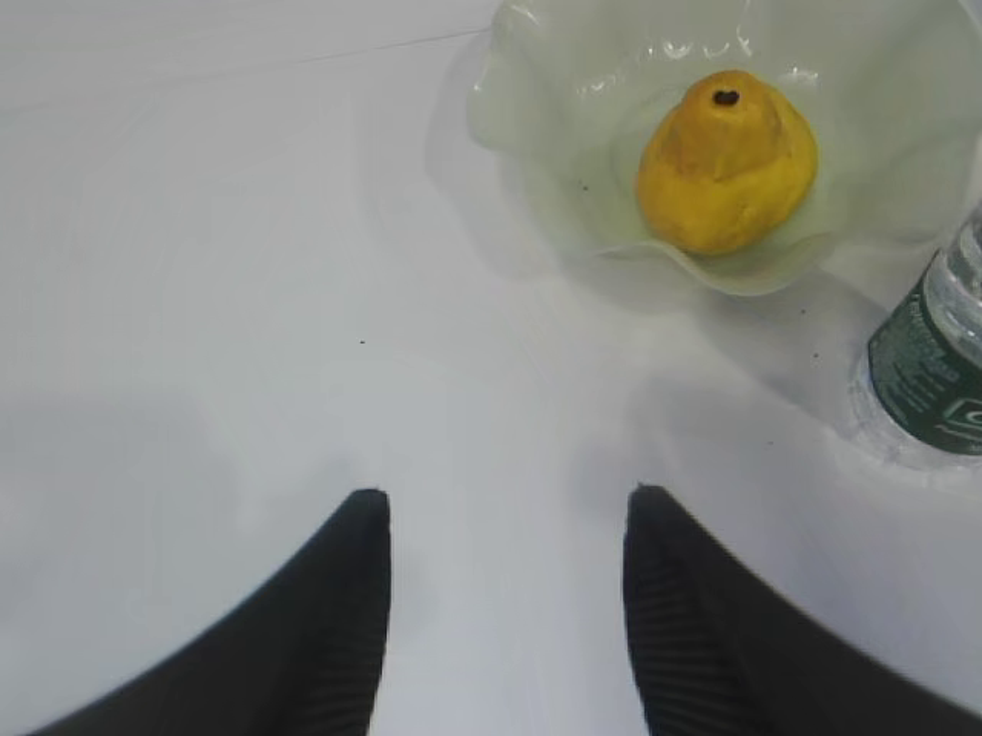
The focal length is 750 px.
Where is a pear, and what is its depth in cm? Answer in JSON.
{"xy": [728, 163], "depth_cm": 29.1}
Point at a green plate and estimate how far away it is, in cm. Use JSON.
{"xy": [536, 106], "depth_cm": 36.4}
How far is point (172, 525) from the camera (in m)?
0.314
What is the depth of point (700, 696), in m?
0.082
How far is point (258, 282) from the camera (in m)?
0.367
